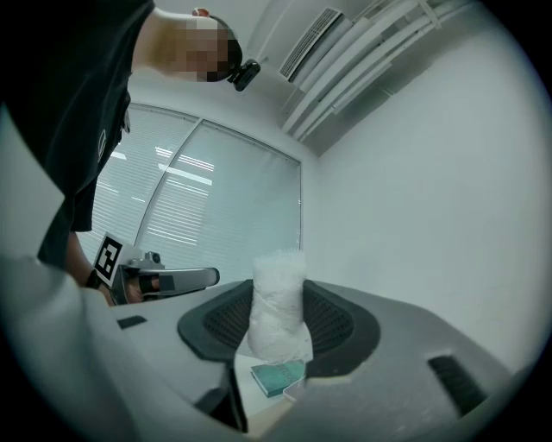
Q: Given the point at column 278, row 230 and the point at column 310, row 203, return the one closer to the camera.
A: The point at column 278, row 230.
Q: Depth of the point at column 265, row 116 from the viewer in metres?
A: Approximately 1.48 m.
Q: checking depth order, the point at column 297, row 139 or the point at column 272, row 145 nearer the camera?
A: The point at column 272, row 145.
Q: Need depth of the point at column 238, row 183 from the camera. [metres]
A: Approximately 0.96 m.
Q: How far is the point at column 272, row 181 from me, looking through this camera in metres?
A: Approximately 1.14 m.
